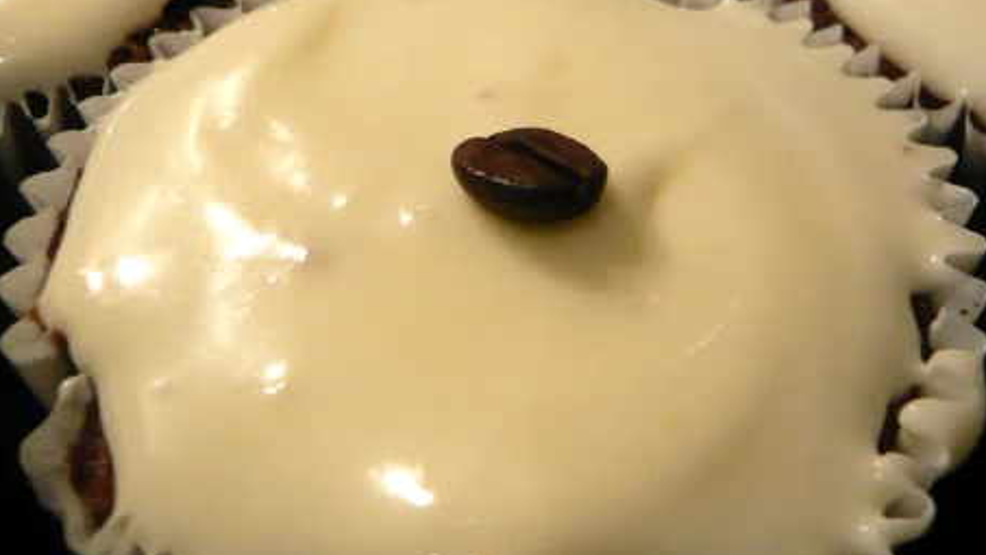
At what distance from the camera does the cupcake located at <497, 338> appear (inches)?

5.3 in or so.

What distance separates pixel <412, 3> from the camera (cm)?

Estimated at 15.9 cm.

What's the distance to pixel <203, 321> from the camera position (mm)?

Roughly 138 mm.

